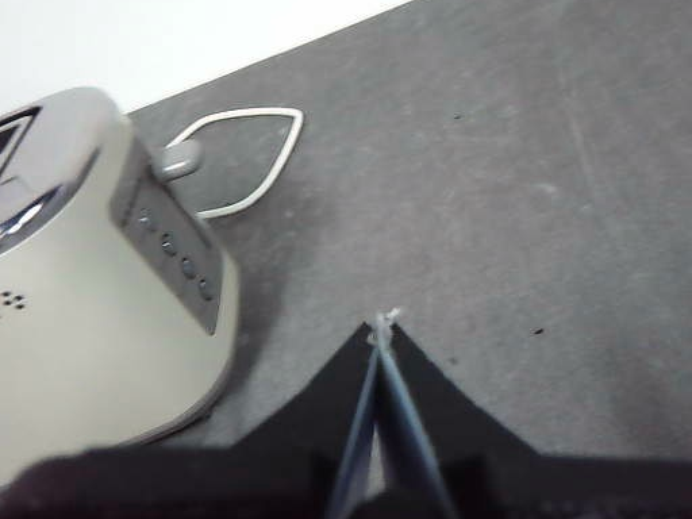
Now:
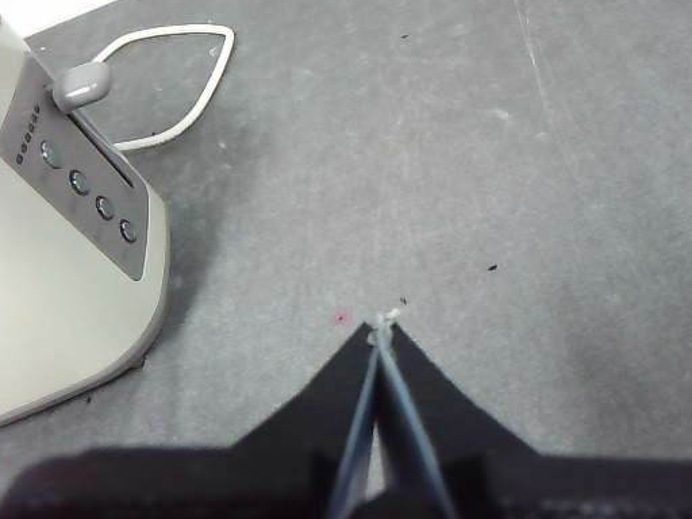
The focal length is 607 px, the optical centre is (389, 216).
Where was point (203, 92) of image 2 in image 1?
[273, 167]
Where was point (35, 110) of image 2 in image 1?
[138, 181]
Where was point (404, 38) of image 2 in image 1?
[457, 119]
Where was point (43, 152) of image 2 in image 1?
[143, 217]
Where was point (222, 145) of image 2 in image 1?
[288, 214]
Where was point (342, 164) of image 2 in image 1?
[398, 232]
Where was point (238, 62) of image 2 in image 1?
[305, 141]
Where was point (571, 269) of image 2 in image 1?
[614, 335]
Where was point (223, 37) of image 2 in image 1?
[293, 118]
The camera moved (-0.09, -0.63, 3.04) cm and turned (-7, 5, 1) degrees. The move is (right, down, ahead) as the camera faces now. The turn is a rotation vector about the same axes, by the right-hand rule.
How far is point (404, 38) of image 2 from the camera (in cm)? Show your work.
Same point in image 1: (457, 119)
Lens distortion: small
Corrected for the turn = (457, 119) rotated by (7, -5, -1) degrees = (402, 41)
Parallax in y = 41 - 38 = 3 px, too small to triangulate
Estimated depth ≈ 49.6 cm
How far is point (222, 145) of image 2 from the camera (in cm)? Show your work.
Same point in image 1: (288, 214)
Lens distortion: small
Corrected for the turn = (288, 214) rotated by (7, -5, -1) degrees = (231, 141)
Parallax in x = 231 - 222 = 9 px, too small to triangulate
Estimated depth ≈ 47.5 cm
